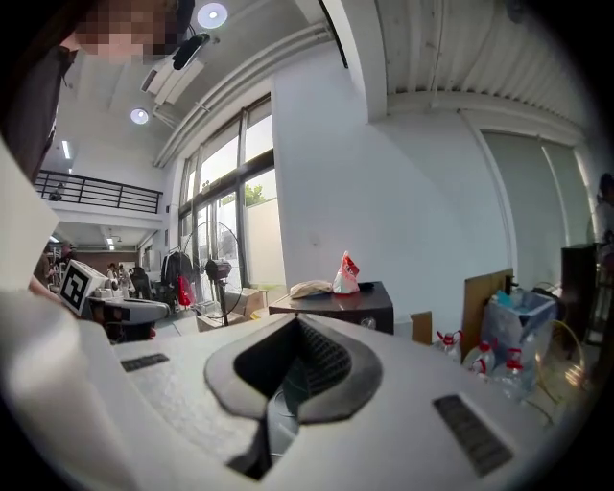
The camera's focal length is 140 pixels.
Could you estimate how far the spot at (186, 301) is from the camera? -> Estimated at 236.1 cm.
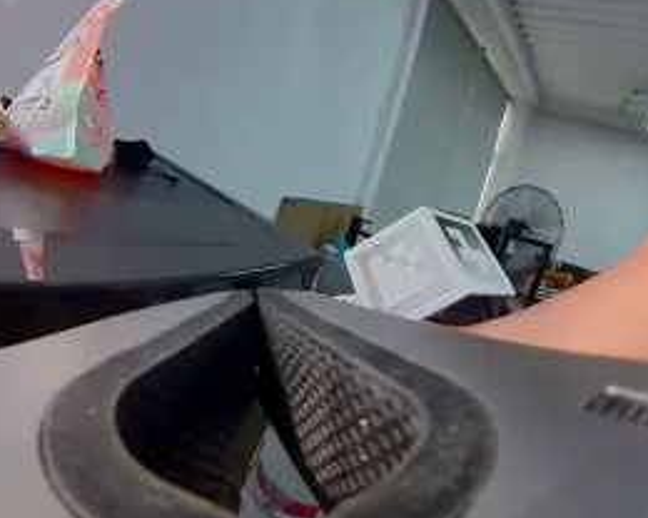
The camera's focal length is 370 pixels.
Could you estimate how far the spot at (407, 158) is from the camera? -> Estimated at 258.7 cm.
